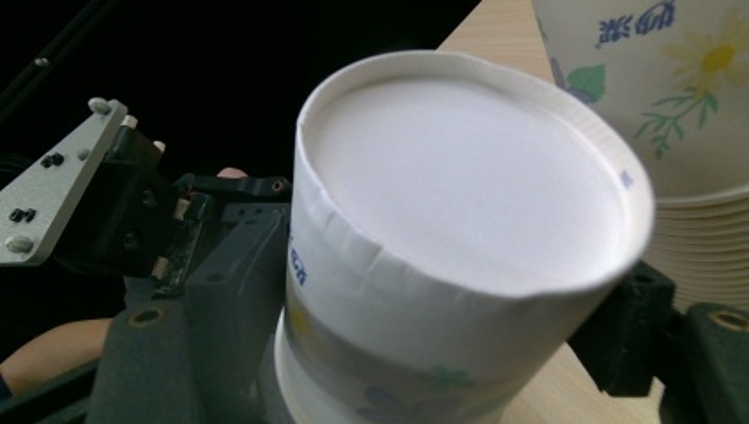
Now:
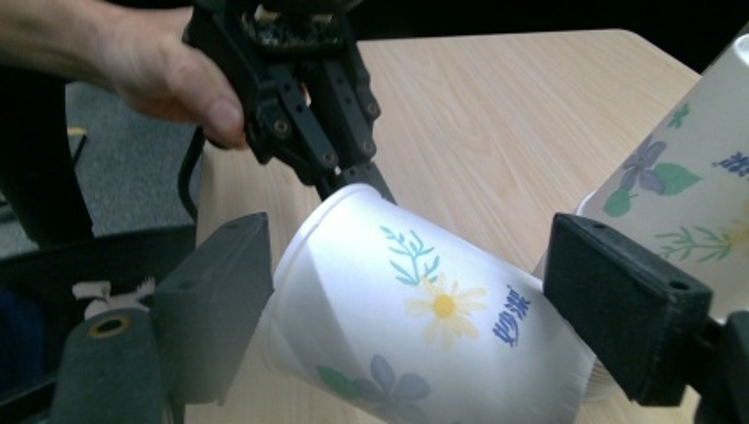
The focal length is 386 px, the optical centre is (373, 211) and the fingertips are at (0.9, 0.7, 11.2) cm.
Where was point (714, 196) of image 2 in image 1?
[632, 69]
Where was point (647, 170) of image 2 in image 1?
[568, 89]
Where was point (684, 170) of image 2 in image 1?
[585, 69]
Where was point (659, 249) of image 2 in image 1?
[652, 146]
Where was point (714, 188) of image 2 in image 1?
[622, 62]
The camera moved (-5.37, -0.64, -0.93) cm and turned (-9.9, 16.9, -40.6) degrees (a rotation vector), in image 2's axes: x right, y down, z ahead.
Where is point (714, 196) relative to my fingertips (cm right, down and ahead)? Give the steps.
Same point in image 1: (632, 69)
Lens distortion: small
Without the rotation = (632, 69) rotated by (9.9, -16.9, 40.6) degrees = (549, 171)
Shift in x = 549 - 714 = -165 px
Pixels from centre = 549 - 373 = 176 px
Depth = (focal length × move right - pixels from centre × move ahead) / shift = (386 × (-5.37) - 176 × (-0.93)) / (-165) = (-2072.82 - (-163.68)) / (-165) = -1909.14 / (-165) = 11.6 cm
Right of the camera ≈ 10.4 cm
Down from the camera ≈ -0.4 cm
Offset = (right, down, depth) - fingertips = (10.4, -0.4, 11.6) - (0.9, 0.7, 11.2) = (9.5, -1.1, 0.4) cm
Between the fingers? no
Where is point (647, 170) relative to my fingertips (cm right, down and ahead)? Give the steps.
Same point in image 1: (568, 89)
Lens distortion: small
Without the rotation = (568, 89) rotated by (9.9, -16.9, 40.6) degrees = (503, 147)
Shift in x = 503 - 647 = -144 px
Pixels from centre = 503 - 373 = 130 px
Depth = (focal length × move right - pixels from centre × move ahead) / shift = (386 × (-5.37) - 130 × (-0.93)) / (-144) = (-2072.82 - (-120.9)) / (-144) = -1951.92 / (-144) = 13.6 cm
Right of the camera = (x - centre x) × depth / focal length = (647 - 373) × 13.6 / 386 = 9.7 cm
Down from the camera = (y - centre y) × depth / focal length = (170 - 211) × 13.6 / 386 = -1.4 cm
Offset = (right, down, depth) - fingertips = (9.7, -1.4, 13.6) - (0.9, 0.7, 11.2) = (8.8, -2.1, 2.4) cm
Between the fingers? no
